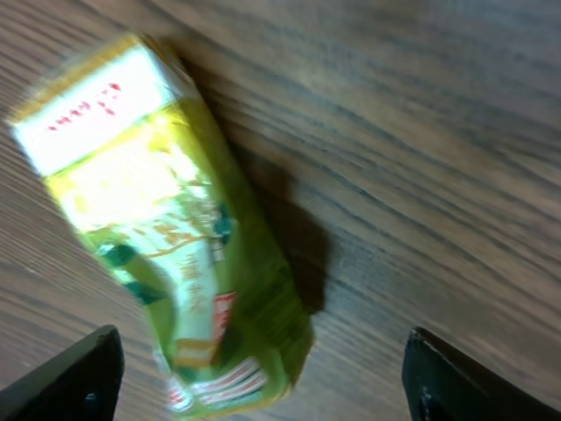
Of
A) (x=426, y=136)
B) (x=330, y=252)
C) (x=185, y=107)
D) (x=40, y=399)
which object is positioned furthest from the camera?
(x=330, y=252)

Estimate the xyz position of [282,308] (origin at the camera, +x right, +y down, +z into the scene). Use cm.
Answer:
(0.1, 3.6, 14.2)

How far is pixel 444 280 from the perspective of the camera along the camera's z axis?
147 millimetres

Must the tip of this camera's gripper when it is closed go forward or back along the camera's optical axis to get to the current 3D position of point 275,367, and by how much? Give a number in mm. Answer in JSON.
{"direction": "forward", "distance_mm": 35}

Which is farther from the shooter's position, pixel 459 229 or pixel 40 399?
pixel 459 229

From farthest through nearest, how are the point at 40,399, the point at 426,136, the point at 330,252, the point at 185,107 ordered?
the point at 330,252, the point at 426,136, the point at 185,107, the point at 40,399

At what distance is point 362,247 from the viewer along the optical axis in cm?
15.0

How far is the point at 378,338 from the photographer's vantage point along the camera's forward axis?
0.539 ft

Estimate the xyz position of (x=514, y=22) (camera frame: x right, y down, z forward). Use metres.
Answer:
(0.067, -0.054, 0.111)

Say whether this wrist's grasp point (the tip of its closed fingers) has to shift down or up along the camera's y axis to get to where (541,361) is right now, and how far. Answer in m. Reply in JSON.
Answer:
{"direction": "down", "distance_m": 0.024}

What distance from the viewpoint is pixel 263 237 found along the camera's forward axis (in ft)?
0.456

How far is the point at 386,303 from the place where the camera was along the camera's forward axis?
15.7 cm

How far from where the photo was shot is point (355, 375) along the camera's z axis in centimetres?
17.5

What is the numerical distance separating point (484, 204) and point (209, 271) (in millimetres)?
95

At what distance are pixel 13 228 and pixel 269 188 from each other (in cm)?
14.9

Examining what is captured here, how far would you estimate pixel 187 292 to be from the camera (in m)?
0.115

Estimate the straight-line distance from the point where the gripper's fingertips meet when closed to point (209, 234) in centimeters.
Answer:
3.5

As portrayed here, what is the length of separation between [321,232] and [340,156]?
0.104ft

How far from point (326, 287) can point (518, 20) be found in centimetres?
11.1

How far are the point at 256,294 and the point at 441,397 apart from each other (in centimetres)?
6.6

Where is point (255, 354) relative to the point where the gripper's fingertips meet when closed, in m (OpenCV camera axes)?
(-0.003, 0.014, 0.032)

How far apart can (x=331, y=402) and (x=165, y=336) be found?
10.4 centimetres

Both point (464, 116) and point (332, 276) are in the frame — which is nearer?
point (464, 116)

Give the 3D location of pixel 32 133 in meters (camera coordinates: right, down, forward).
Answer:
(-0.072, -0.022, 0.105)

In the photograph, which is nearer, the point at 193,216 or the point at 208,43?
the point at 193,216

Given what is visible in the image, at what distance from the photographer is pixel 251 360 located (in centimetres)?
12.6

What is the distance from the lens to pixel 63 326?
218mm
